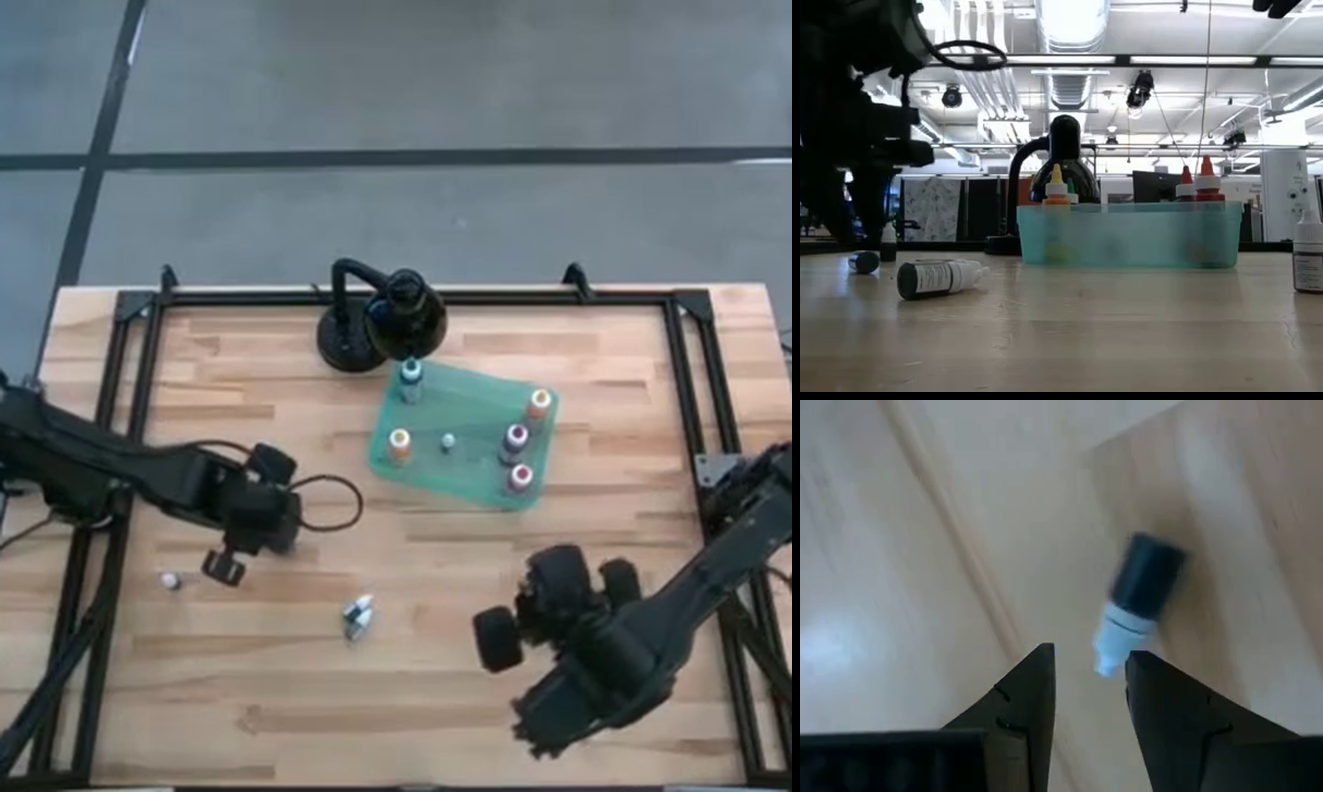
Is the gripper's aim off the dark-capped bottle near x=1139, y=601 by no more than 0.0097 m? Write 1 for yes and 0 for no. 0
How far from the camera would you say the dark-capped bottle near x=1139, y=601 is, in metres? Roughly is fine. 0.11 m
